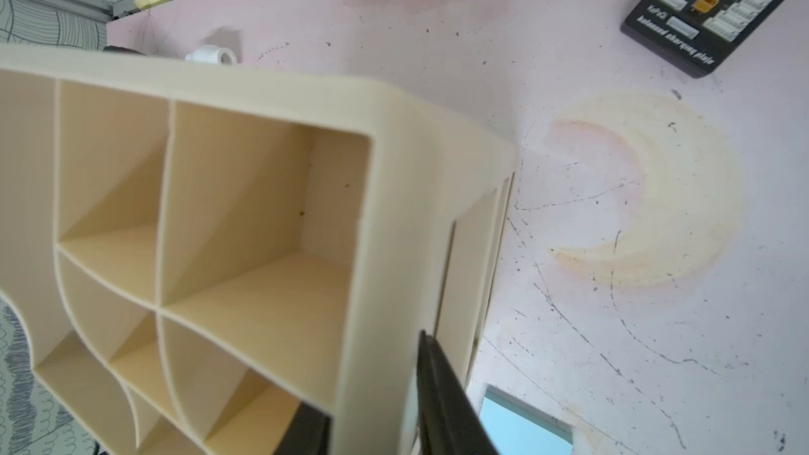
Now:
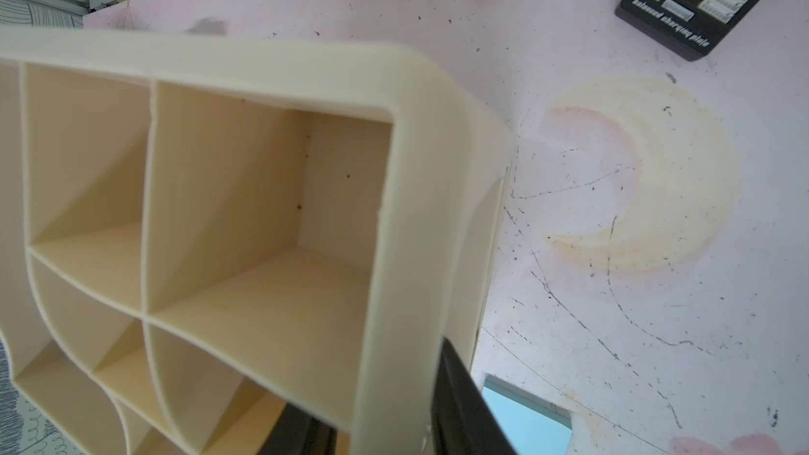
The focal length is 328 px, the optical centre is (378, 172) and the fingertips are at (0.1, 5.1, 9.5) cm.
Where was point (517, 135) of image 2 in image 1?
[521, 147]
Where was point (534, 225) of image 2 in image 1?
[537, 237]
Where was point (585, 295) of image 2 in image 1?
[588, 309]
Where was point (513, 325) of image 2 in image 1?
[515, 336]
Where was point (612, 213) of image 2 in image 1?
[615, 228]
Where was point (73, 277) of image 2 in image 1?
[96, 272]
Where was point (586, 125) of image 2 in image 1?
[591, 139]
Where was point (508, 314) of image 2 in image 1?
[510, 325]
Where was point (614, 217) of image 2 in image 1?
[618, 231]
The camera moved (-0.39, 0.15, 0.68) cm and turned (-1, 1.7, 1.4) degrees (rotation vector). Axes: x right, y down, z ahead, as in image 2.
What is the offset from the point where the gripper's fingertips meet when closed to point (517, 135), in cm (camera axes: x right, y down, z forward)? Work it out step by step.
In image 1: (521, 147)
Lens distortion: small
Without the rotation = (521, 147) rotated by (1, -1.7, -1.4) degrees = (509, 138)
Disparity in x = 509 - 517 = -8 px, too small to triangulate
Estimated depth ≈ 29.8 cm
Right of the camera ≈ 12.6 cm
Down from the camera ≈ -3.2 cm
Offset = (right, down, depth) - fingertips = (12.6, -3.2, 29.8) - (0.1, 5.1, 9.5) = (12.5, -8.3, 20.3) cm
Is that point where the fingertips would close? no
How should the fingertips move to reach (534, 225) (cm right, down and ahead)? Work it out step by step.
In image 1: (537, 237)
Lens distortion: small
Without the rotation = (537, 237) rotated by (1, -1.7, -1.4) degrees = (526, 227)
Disparity in x = 526 - 534 = -8 px, too small to triangulate
Estimated depth ≈ 29.7 cm
Right of the camera ≈ 14.1 cm
Down from the camera ≈ 4.5 cm
Offset = (right, down, depth) - fingertips = (14.1, 4.5, 29.7) - (0.1, 5.1, 9.5) = (14.0, -0.6, 20.2) cm
Is that point where the fingertips would close? no
